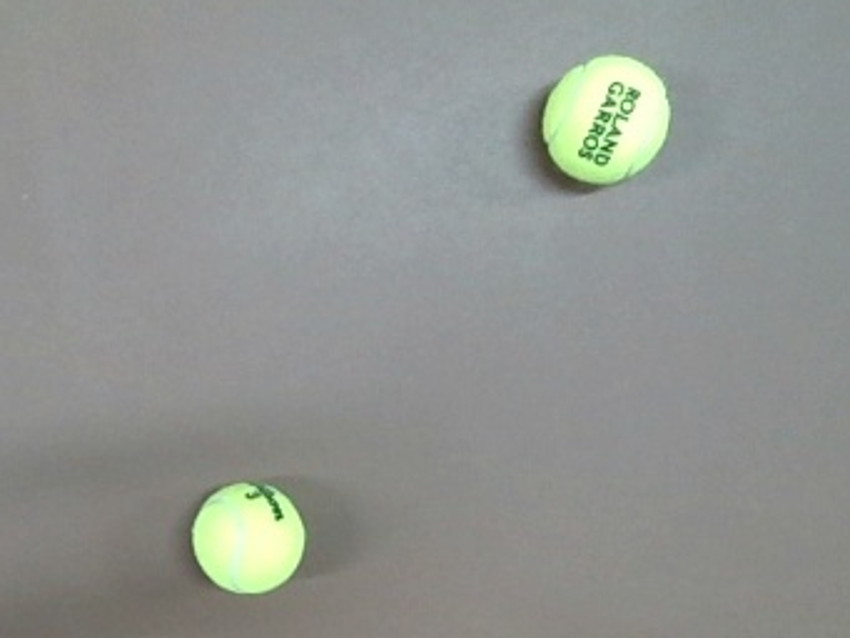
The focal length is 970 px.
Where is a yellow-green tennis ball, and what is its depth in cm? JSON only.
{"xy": [609, 113], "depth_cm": 51.4}
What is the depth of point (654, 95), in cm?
51.6
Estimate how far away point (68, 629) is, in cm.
64.4
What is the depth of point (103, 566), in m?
0.635
